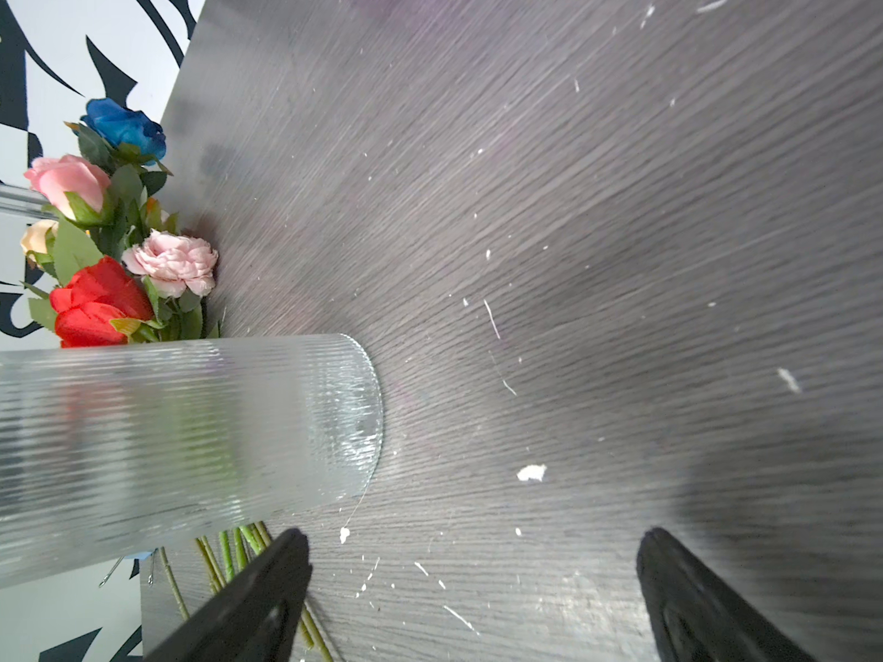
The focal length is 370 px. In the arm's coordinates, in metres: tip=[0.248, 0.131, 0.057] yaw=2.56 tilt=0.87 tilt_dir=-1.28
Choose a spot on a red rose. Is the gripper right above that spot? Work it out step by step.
Red rose: at (100, 297)
Going straight down, the gripper lands at: (564, 495)
Error right in the picture ≈ -0.353 m
Error up in the picture ≈ 0.087 m
Picture right, in the arm's axes = (cos(yaw), sin(yaw)) = (cos(2.56), sin(2.56)) = (-0.836, 0.549)
Picture up, in the arm's axes = (-sin(yaw), cos(yaw)) = (-0.549, -0.836)
Move = error right × picture right + error up × picture up = -0.353 × (-0.836, 0.549) + 0.087 × (-0.549, -0.836) = (0.247, -0.267) m
Goal = tip + move = (0.248, 0.131) + (0.247, -0.267) = (0.495, -0.136) m
Distance to move = √(0.247² + (-0.267)²) = 0.364 m
Lined up (within 0.02 m)? 0.364 ≥ 0.02, so no
